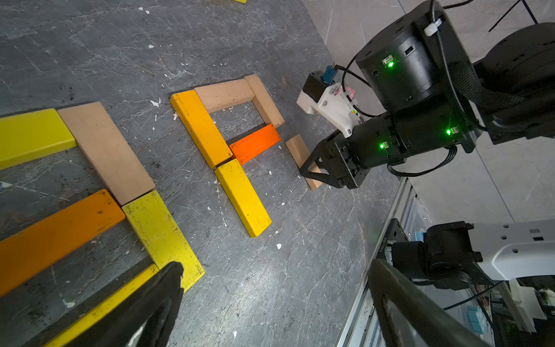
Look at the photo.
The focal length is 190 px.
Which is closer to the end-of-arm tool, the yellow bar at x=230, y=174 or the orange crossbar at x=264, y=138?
yellow bar

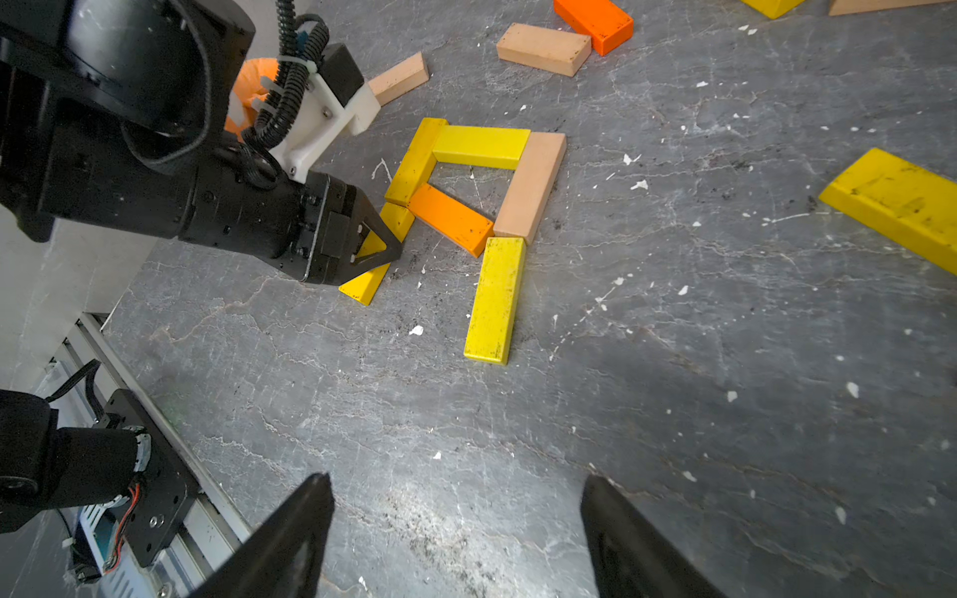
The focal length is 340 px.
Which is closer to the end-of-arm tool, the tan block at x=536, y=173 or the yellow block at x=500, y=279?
yellow block

